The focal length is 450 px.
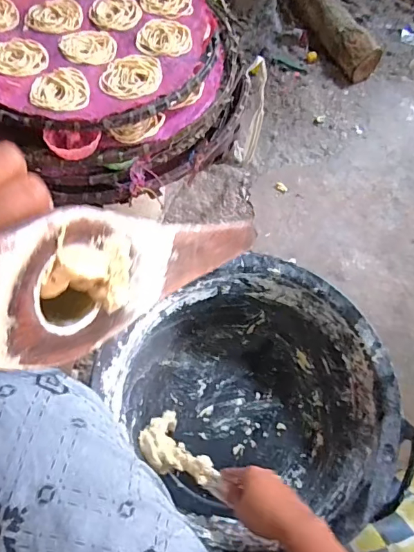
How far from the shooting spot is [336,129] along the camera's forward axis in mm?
1084

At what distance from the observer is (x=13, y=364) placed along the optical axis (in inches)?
6.83

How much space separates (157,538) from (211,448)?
317mm

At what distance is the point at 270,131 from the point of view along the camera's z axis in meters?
1.077

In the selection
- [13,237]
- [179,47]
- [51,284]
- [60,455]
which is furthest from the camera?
[179,47]

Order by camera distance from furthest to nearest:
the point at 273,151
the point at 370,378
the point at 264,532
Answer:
the point at 273,151
the point at 370,378
the point at 264,532

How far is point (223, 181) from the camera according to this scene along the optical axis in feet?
3.273

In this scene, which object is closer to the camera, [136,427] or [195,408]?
[136,427]

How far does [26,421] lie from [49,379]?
5.7 cm

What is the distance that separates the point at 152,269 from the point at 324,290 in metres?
0.518

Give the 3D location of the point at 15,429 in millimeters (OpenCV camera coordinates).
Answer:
(-182, 146, 432)

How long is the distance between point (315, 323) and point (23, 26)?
2.000ft

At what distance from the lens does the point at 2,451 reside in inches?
16.58

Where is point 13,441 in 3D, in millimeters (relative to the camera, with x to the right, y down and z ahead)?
(-181, 155, 426)

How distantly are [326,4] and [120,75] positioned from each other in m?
0.888

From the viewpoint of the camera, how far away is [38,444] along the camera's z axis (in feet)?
1.418

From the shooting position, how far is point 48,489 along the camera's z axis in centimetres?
41.5

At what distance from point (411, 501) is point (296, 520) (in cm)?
28.9

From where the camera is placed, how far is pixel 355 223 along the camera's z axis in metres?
0.960

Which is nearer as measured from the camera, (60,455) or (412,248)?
(60,455)

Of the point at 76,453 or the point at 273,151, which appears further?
the point at 273,151

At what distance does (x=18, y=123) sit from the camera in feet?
1.648

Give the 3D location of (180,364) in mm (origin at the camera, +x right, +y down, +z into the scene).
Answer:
(-47, 159, 807)
